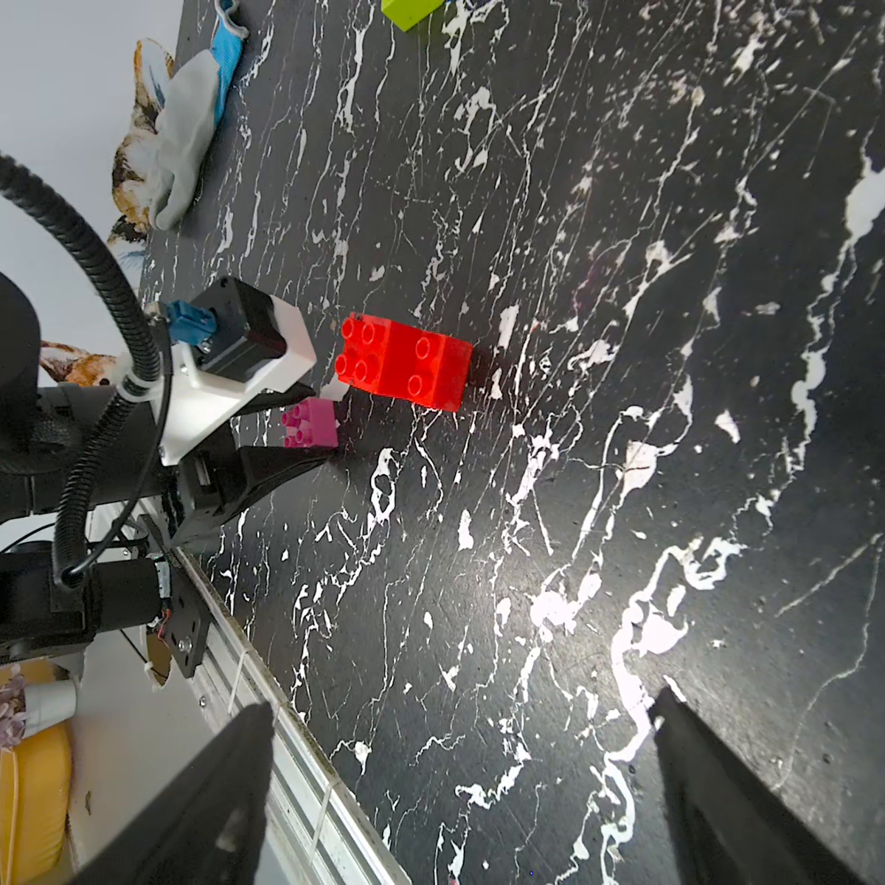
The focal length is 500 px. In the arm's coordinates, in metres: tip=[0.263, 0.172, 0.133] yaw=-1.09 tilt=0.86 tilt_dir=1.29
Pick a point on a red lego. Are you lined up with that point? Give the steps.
Red lego: at (409, 363)
Where the gripper would land if it went straight down: (680, 617)
Error right in the image ≈ -0.103 m
Error up in the image ≈ 0.098 m
Image right, in the arm's axes = (cos(yaw), sin(yaw)) = (cos(-1.09), sin(-1.09)) = (0.462, -0.887)
Image up, in the arm's axes = (-sin(yaw), cos(yaw)) = (0.887, 0.462)
Move = error right * image right + error up * image up = -0.103 * (0.462, -0.887) + 0.098 * (0.887, 0.462) = (0.039, 0.137) m
New position = tip + move = (0.263, 0.172) + (0.039, 0.137) = (0.302, 0.309) m
Length of the move = sqrt(0.039^2 + 0.137^2) = 0.142 m
Lined up (within 0.02 m)? 0.142 >= 0.02, so no
